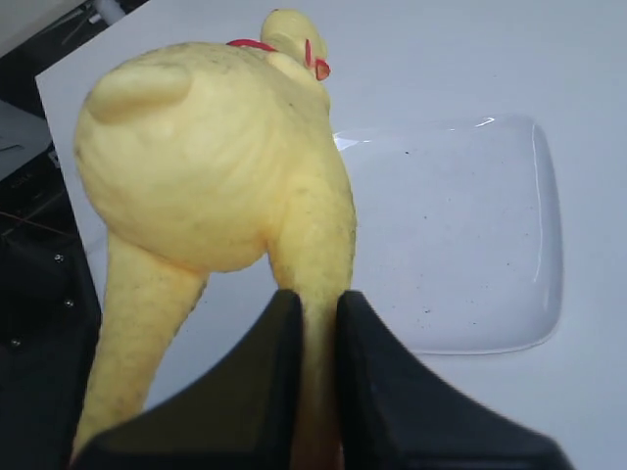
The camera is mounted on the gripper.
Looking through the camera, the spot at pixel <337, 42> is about 0.646 m away.
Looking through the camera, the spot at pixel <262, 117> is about 0.133 m away.
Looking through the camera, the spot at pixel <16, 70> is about 1.208 m away.
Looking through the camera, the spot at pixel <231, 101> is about 0.129 m away.
